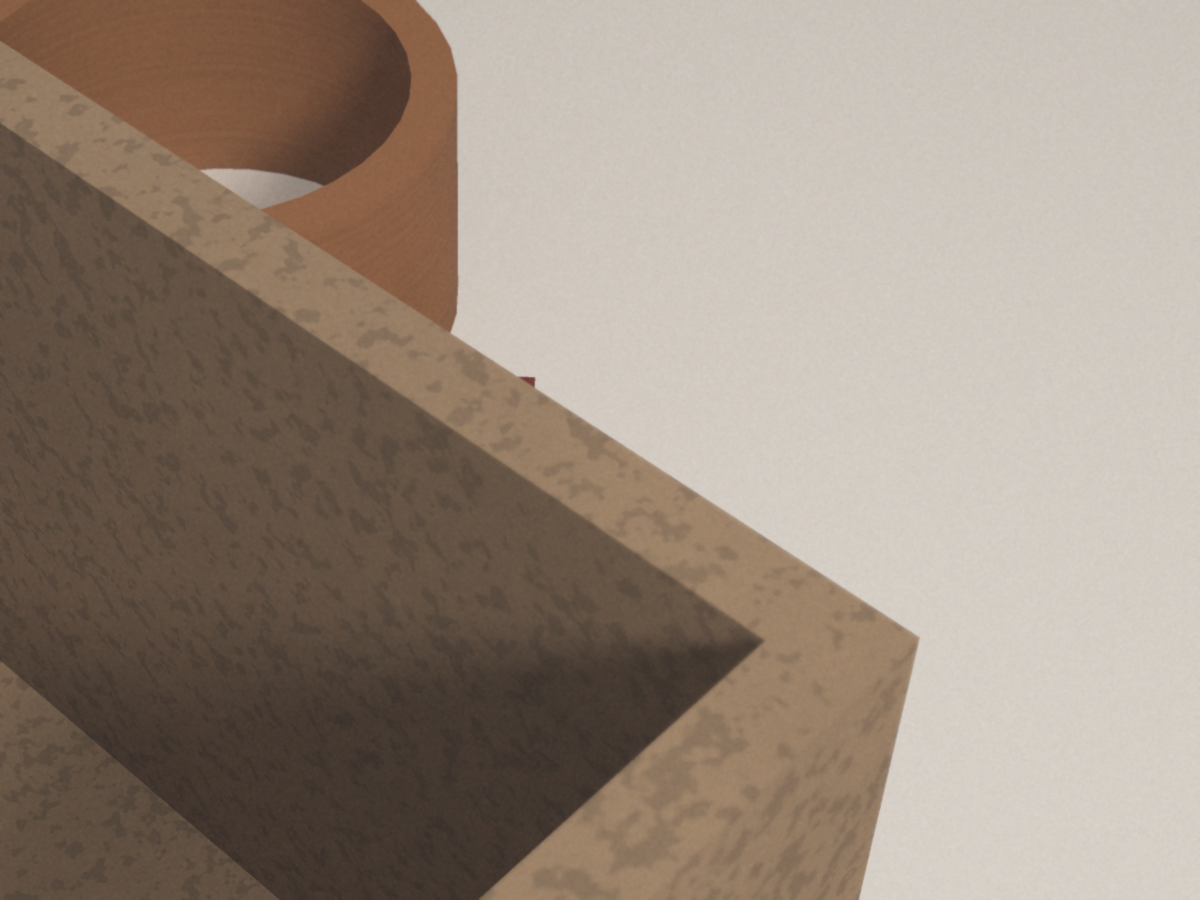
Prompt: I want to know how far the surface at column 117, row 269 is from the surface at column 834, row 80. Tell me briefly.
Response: Best guess: 251 millimeters.

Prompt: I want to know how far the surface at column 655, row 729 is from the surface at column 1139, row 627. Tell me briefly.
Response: Best guess: 164 millimeters.

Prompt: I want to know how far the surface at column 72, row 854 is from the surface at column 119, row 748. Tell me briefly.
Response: Best guess: 17 millimeters.

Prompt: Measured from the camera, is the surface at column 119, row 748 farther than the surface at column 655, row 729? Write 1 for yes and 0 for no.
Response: 1

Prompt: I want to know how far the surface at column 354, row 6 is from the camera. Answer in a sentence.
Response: Its depth is about 384 millimeters.

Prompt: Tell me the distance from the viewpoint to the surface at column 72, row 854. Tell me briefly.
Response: 304 millimeters, roughly.

